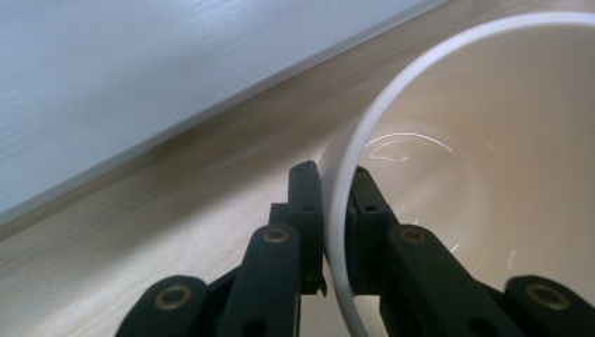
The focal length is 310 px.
the surface at (306, 228) depth: 7.9 centimeters
3D distance between the surface at (9, 195) and the surface at (150, 170): 6.1 centimeters
the surface at (528, 191) distance from lens: 15.0 centimeters
the surface at (362, 55) distance from viewpoint: 20.2 centimeters
closest between the surface at (407, 49) and the surface at (9, 195): The surface at (9, 195)
camera depth of the surface at (150, 170): 16.1 centimeters
distance the surface at (407, 49) to the surface at (306, 228): 17.8 centimeters
